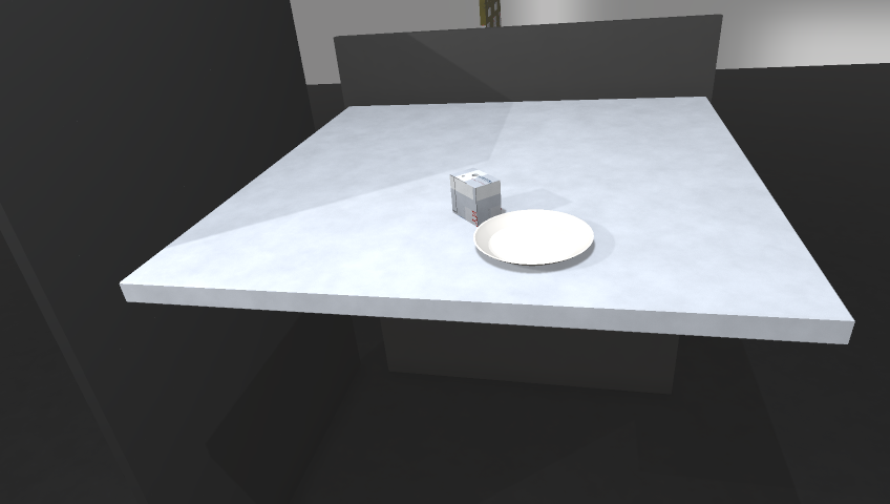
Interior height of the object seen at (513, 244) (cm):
1.1
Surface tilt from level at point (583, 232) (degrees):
35
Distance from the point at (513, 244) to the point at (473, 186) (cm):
9.2
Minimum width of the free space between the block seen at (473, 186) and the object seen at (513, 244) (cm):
1.3
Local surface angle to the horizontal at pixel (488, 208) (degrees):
90
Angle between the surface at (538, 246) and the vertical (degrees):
90
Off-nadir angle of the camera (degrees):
61
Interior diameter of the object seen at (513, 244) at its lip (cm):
13.6
